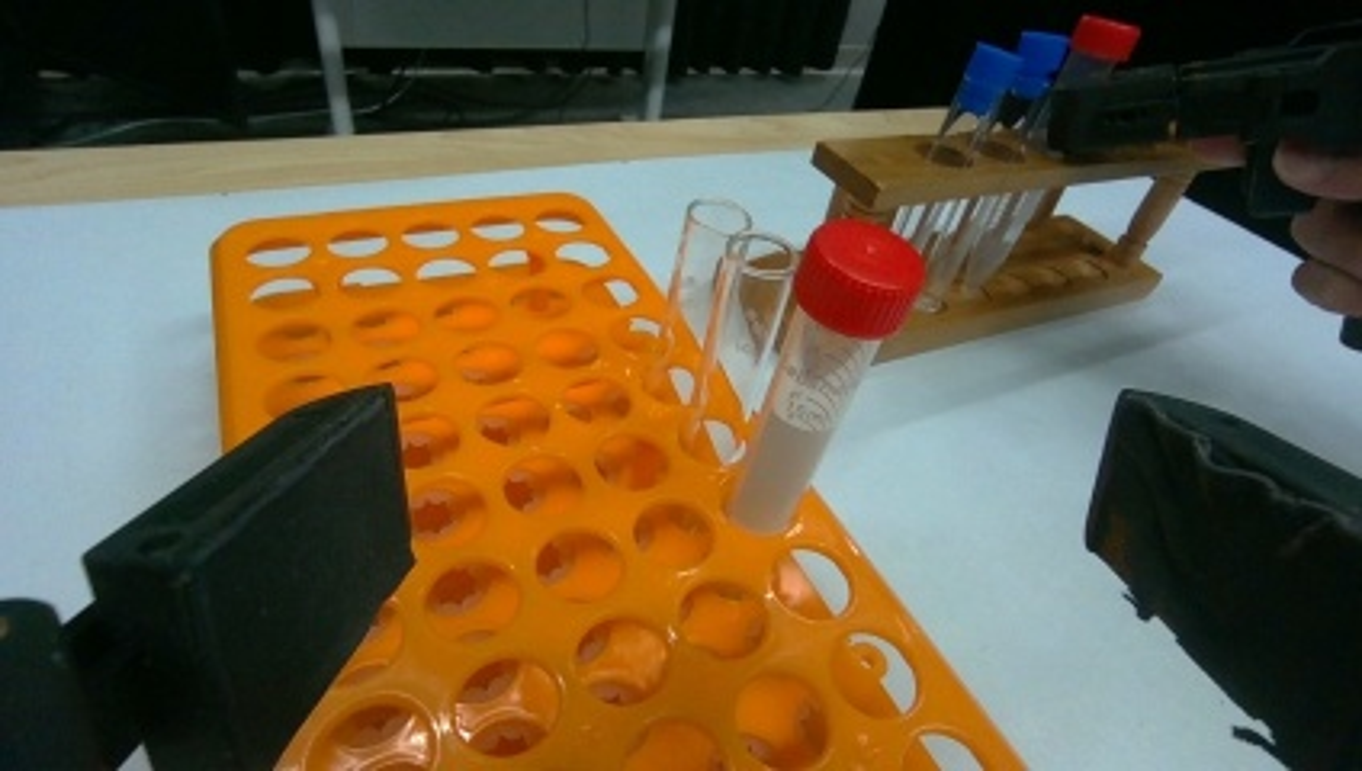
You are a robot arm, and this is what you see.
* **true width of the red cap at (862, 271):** 1.9 cm.
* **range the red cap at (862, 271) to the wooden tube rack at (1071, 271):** 30.3 cm.
